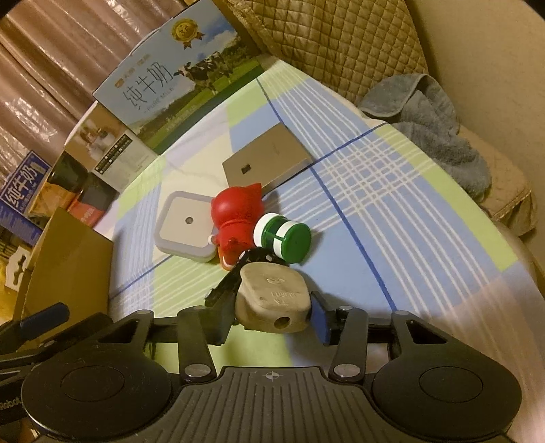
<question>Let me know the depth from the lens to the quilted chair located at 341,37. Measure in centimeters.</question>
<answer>45.1 centimeters</answer>
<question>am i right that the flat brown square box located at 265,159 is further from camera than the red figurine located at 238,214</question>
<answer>Yes</answer>
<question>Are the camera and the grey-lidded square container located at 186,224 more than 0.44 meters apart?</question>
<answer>No</answer>
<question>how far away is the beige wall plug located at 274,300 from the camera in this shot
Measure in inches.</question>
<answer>4.9 inches</answer>
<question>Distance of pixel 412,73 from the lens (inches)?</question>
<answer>20.3 inches</answer>
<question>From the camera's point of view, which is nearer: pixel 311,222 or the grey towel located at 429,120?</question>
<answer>Pixel 311,222</answer>
